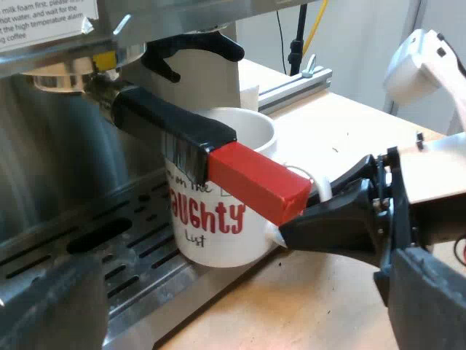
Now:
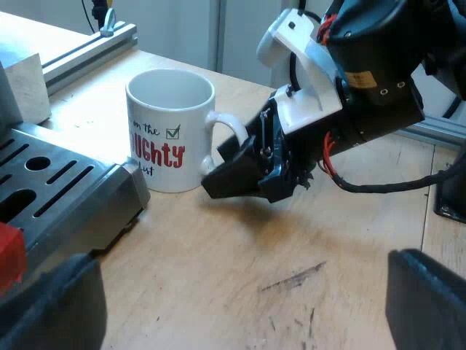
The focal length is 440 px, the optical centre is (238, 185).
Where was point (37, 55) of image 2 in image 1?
[258, 86]
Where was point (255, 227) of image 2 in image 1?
hidden
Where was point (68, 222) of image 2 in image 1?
hidden
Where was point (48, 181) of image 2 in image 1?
hidden
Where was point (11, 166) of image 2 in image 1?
hidden
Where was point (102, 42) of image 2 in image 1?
[302, 82]
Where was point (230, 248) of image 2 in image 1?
hidden
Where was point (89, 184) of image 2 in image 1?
hidden
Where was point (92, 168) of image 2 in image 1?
hidden
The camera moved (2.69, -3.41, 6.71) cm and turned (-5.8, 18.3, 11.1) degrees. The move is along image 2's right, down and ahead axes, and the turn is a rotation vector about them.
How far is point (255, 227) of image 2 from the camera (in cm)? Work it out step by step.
In image 1: hidden, so can't triangulate
Estimated depth: about 41.0 cm
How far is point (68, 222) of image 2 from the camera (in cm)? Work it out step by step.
In image 1: hidden, so can't triangulate
Estimated depth: about 31.6 cm
